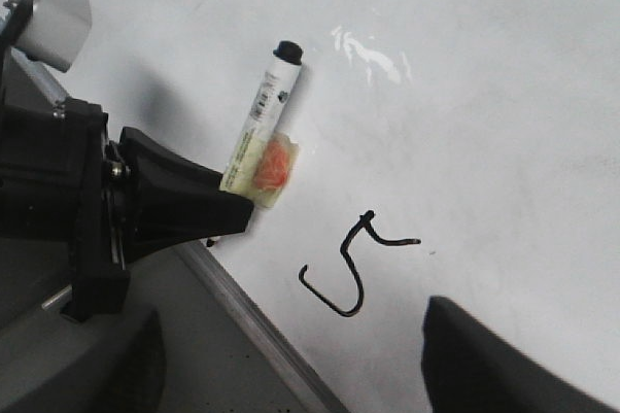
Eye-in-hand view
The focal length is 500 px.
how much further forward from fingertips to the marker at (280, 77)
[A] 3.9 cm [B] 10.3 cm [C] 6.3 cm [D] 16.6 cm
[D]

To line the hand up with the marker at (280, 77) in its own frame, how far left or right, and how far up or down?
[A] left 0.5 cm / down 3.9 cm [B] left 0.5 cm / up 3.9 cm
[B]

